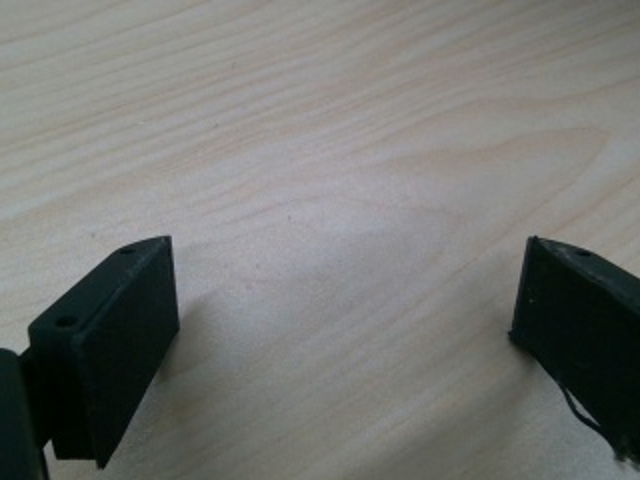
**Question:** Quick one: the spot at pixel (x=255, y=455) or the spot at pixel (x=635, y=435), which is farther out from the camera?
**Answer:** spot at pixel (x=255, y=455)

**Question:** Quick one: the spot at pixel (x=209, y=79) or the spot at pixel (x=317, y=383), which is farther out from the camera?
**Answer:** spot at pixel (x=209, y=79)

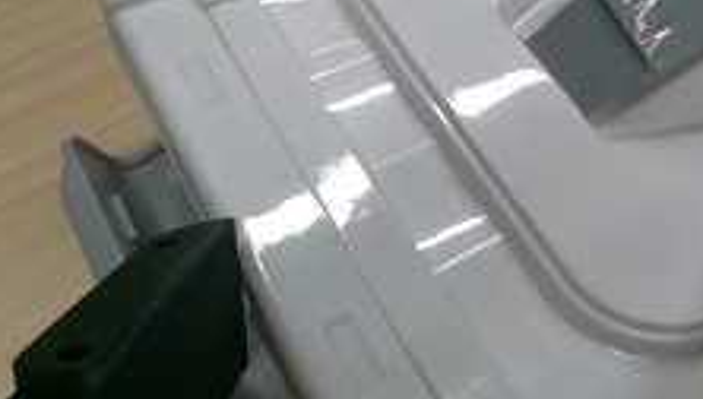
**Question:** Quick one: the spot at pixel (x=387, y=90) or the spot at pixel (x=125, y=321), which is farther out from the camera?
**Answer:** spot at pixel (x=387, y=90)

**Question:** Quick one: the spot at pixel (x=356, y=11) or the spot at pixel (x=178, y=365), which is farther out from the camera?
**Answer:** spot at pixel (x=356, y=11)

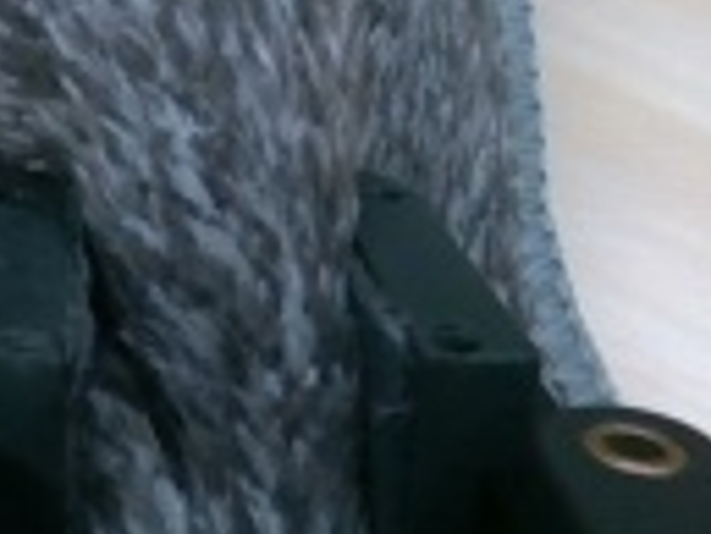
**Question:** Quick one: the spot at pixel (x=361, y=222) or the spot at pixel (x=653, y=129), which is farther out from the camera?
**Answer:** spot at pixel (x=653, y=129)

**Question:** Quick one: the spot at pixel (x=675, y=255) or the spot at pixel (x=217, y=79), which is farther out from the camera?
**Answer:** spot at pixel (x=675, y=255)

